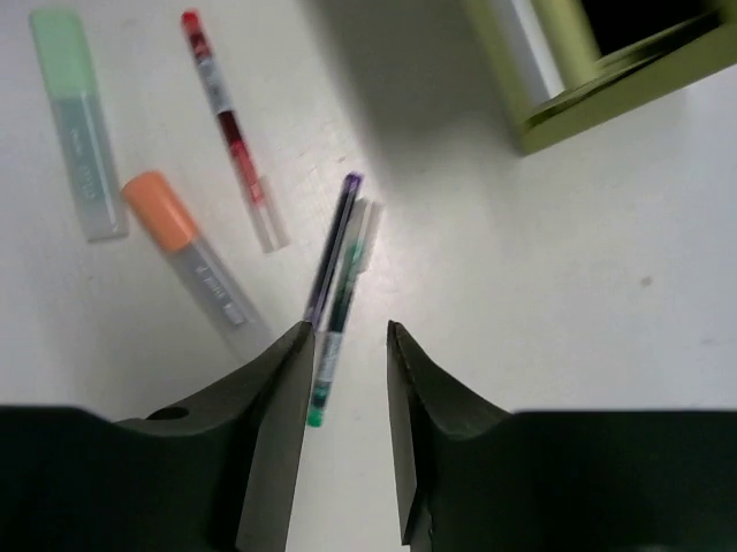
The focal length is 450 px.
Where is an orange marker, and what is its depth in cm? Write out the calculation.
Position in the image: (150, 196)
Edge pixels: (181, 277), (214, 253)
Size in the image = √((214 - 181)² + (277 - 253)²) = 41 px
Real size ≈ 2.3 cm
Depth = focal length × real size / size in the image = 450 × 2.3 / 41 = 25.2 cm
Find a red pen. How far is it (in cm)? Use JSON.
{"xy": [270, 229], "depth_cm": 26.9}
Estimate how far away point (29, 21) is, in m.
0.24
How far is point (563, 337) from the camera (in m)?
0.32
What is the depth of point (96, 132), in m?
0.24
